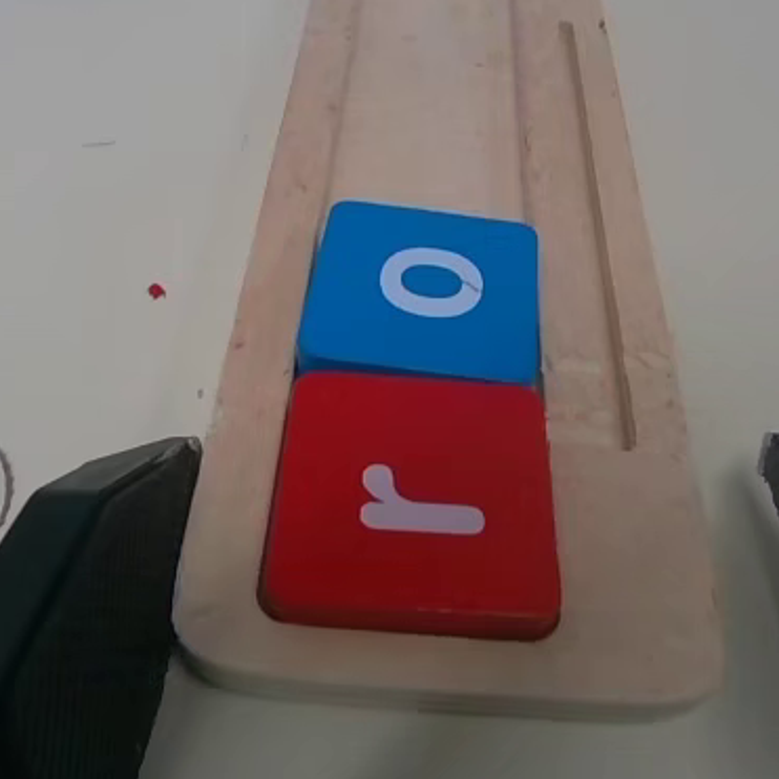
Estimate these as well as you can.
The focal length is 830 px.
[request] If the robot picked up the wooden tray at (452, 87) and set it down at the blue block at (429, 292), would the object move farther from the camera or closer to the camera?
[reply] Closer
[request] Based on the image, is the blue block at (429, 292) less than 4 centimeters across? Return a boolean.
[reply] True
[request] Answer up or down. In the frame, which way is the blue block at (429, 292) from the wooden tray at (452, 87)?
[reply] Down
